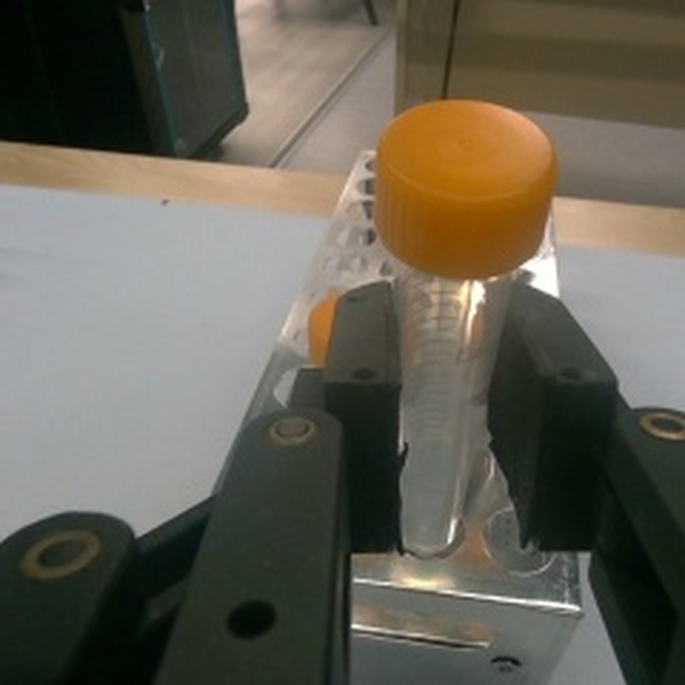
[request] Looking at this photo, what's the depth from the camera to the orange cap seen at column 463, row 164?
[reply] 6.2 centimetres
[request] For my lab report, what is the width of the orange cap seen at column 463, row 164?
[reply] 1.8 centimetres
